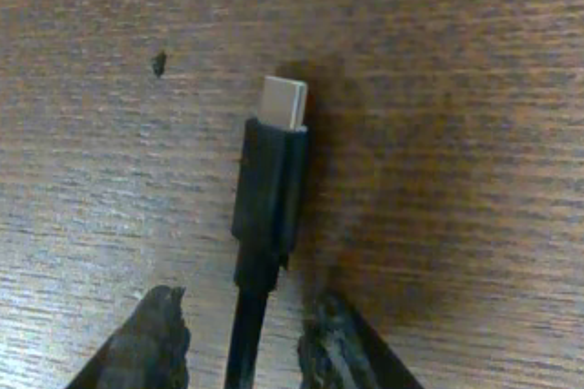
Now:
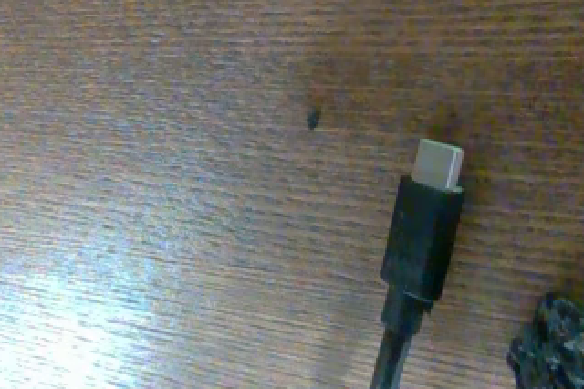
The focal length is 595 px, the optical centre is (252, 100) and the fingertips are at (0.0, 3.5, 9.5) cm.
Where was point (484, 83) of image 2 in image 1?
[326, 8]
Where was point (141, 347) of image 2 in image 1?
[23, 329]
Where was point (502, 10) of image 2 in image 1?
out of view
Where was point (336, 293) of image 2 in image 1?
[202, 256]
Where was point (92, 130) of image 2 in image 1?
out of view
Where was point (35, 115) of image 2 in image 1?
out of view
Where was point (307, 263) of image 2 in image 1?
[171, 225]
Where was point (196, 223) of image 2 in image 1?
[58, 190]
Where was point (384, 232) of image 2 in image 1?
[236, 184]
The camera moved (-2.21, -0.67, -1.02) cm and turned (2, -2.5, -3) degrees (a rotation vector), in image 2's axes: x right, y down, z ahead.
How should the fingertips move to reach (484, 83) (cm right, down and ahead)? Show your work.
Same point in image 1: (326, 8)
Lens distortion: small
Corrected for the turn = (326, 8) rotated by (-2, 2.5, 3) degrees = (356, 33)
Disparity in x = 356 - 484 = -128 px
Pixels from centre = 356 - 252 = 104 px
Depth = (focal length · move right - pixels from centre · move ahead) / disparity = (595 · (-2.21) - 104 · (-1.02)) / (-128) = (-1314.95 - (-106.08)) / (-128) = -1208.87 / (-128) = 9.4 cm
Right of the camera = (x - centre x) · depth / focal length = (484 - 252) · 9.4 / 595 = 3.7 cm
Down from the camera = (y - centre y) · depth / focal length = (83 - 100) · 9.4 / 595 = -0.3 cm
Offset = (right, down, depth) - fingertips = (3.7, -0.3, 9.4) - (0.0, 3.5, 9.5) = (3.7, -3.8, -0.1) cm
Between the fingers? no
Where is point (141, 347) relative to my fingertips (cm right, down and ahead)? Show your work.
Same point in image 1: (23, 329)
Lens distortion: small
Corrected for the turn = (23, 329) rotated by (-2, 2.5, 3) degrees = (37, 338)
Disparity in x = 37 - 141 = -104 px
Pixels from centre = 37 - 252 = -215 px
Depth = (focal length · move right - pixels from centre · move ahead) / disparity = (595 · (-2.21) - (-215) · (-1.02)) / (-104) = (-1314.95 - 219.3) / (-104) = -1534.25 / (-104) = 14.8 cm
Right of the camera = (x - centre x) · depth / focal length = (141 - 252) · 14.8 / 595 = -2.8 cm
Down from the camera = (y - centre y) · depth / focal length = (347 - 100) · 14.8 / 595 = 6.1 cm
Offset = (right, down, depth) - fingertips = (-2.8, 6.1, 14.8) - (0.0, 3.5, 9.5) = (-2.8, 2.6, 5.3) cm
Between the fingers? no
